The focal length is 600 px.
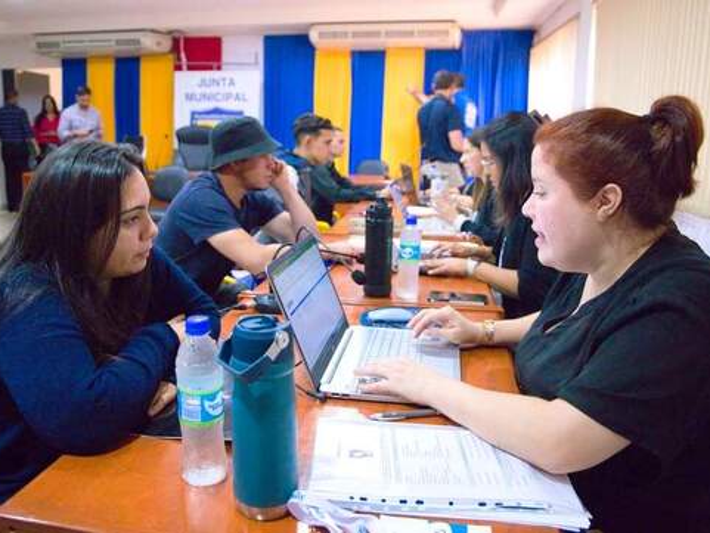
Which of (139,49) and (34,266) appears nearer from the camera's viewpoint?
(34,266)

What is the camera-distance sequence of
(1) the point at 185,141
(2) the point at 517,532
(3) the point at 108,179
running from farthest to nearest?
(1) the point at 185,141 > (3) the point at 108,179 > (2) the point at 517,532

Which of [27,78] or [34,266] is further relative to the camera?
[27,78]

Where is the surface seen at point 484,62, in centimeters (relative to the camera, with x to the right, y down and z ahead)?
(160, -252, 748)

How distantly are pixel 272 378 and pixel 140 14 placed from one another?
7.90 metres

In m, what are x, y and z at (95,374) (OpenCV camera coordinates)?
(-0.41, 0.17, 0.93)

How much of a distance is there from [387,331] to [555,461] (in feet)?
2.14

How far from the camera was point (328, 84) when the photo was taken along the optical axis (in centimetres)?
783

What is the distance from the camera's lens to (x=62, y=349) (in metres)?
0.91

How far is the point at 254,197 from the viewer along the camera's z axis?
257 centimetres

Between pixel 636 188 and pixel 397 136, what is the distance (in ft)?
22.9

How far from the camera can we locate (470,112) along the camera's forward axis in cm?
750

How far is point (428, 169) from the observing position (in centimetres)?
535

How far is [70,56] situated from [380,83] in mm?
4501

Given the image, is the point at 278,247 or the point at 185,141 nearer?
the point at 278,247

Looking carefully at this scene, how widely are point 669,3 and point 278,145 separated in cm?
254

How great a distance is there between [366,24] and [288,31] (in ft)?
3.88

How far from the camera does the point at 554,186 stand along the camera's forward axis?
1.06 meters

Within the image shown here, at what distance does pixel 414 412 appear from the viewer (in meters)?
1.02

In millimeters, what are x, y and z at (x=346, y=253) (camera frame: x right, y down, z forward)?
(-36, -52, 2320)

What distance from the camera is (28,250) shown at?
104cm

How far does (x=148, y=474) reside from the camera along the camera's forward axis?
33.2 inches

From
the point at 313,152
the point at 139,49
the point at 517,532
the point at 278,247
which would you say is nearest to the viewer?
the point at 517,532
